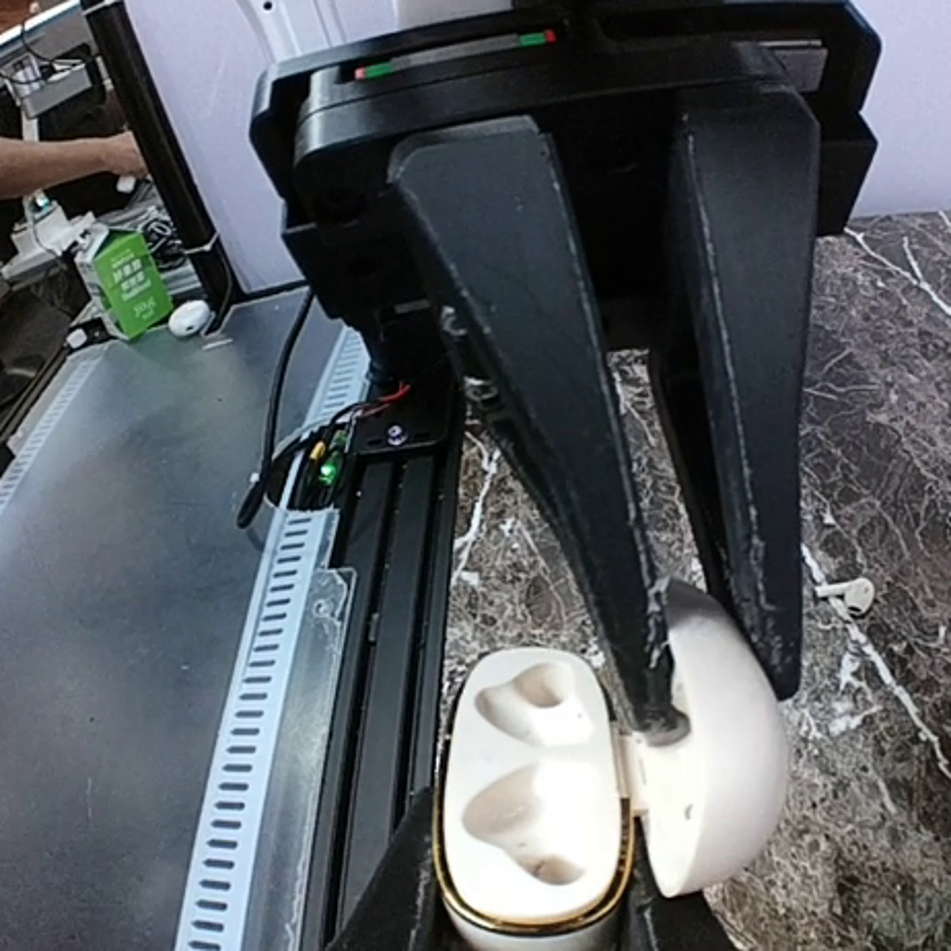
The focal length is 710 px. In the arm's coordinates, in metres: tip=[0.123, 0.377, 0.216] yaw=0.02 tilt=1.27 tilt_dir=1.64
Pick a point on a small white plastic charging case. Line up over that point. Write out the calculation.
Small white plastic charging case: at (544, 785)
Going straight down, the gripper lands at: (531, 816)
Offset right in the image ≈ 0.004 m
Offset up in the image ≈ -0.002 m
Image right, in the arm's axes = (cos(yaw), sin(yaw)) = (cos(0.02), sin(0.02)) = (1.000, 0.020)
Image up, in the arm's axes = (-sin(yaw), cos(yaw)) = (-0.020, 1.000)
Move = offset right × image right + offset up × image up = 0.004 × (1.000, 0.020) + (-0.002) × (-0.020, 1.000) = (0.004, -0.002) m
New position = tip + move = (0.123, 0.377) + (0.004, -0.002) = (0.127, 0.375) m
Length of the move = √(0.004² + (-0.002)²) = 0.004 m
Lined up before moving (within 0.02 m)? 0.004 < 0.02, so yes
